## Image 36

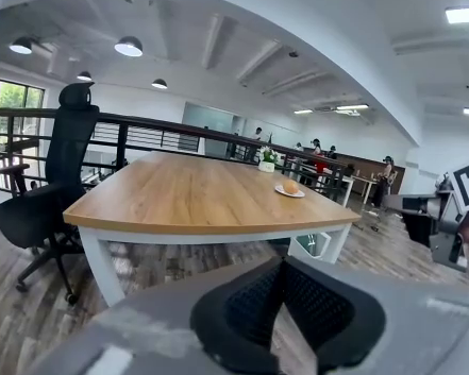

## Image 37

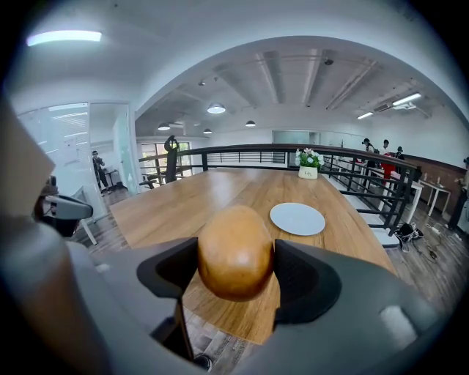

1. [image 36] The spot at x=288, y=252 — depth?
5 feet
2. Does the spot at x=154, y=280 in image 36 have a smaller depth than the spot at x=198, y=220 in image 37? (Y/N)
N
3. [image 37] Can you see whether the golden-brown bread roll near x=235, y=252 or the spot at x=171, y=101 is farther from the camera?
the spot at x=171, y=101
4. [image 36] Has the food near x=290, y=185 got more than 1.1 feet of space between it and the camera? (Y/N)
Y
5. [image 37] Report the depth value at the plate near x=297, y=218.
1 foot
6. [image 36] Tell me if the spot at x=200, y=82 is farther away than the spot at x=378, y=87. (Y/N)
Y
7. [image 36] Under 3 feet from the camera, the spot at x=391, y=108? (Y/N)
N
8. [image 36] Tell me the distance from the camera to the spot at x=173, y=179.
2 feet
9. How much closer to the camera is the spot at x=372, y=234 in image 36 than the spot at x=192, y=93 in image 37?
5 feet
